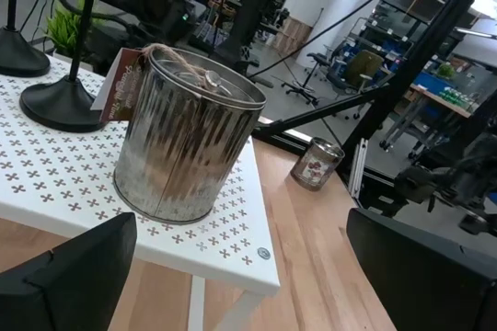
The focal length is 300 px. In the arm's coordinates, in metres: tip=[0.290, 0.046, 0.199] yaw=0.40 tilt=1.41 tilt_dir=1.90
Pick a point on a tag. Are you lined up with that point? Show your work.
Tag: pixel (116, 97)
Spot straight below the gripper: (179, 327)
Gap right in the image ~ -0.072 m
Gap up in the image ~ 0.100 m
Image right, in the arm's axes = (cos(yaw), sin(yaw)) = (cos(0.40), sin(0.40)) = (0.921, 0.389)
Image up, in the arm's axes = (-sin(yaw), cos(yaw)) = (-0.389, 0.921)
Move = gap right * image right + gap up * image up = -0.072 * (0.921, 0.389) + 0.100 * (-0.389, 0.921) = (-0.105, 0.064) m
New position = tip + move = (0.290, 0.046) + (-0.105, 0.064) = (0.185, 0.110) m
Distance to move = sqrt((-0.105)**2 + 0.064**2) = 0.123 m
Lined up (within 0.02 m)? 0.123 >= 0.02, so no
